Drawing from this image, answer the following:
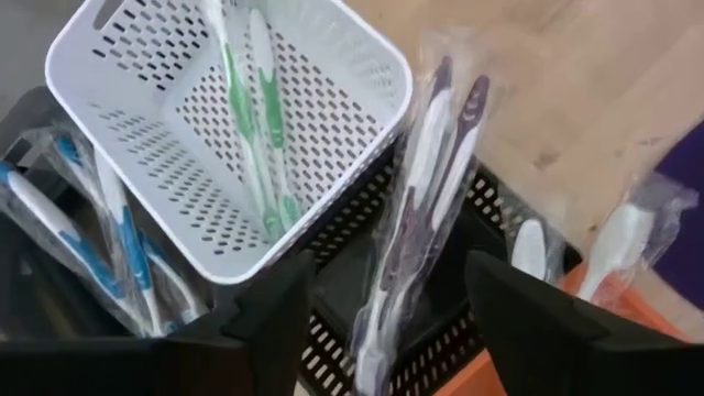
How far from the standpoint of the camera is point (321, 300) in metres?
0.251

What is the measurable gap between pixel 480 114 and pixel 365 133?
0.094 m

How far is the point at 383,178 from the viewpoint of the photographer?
0.700 feet

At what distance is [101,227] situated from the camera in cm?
24.4

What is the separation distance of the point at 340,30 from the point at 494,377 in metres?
0.202

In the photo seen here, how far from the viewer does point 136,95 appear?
0.266m

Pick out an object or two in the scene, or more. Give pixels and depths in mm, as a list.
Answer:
- black basket [330,358]: 224 mm
- purple toothbrush packet [431,187]: 185 mm
- white basket [142,66]: 259 mm

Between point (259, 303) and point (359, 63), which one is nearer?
point (259, 303)

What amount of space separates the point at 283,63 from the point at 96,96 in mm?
128

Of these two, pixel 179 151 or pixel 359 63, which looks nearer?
pixel 359 63

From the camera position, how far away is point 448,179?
184 mm

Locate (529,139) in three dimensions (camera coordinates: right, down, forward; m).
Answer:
(0.114, -0.041, 0.231)

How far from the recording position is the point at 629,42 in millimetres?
222

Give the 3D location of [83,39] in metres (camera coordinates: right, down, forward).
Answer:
(-0.170, -0.101, 0.220)

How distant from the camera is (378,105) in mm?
247

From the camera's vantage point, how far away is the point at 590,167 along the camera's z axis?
0.729 feet

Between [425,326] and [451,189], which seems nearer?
[451,189]

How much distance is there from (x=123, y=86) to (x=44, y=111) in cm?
5.0
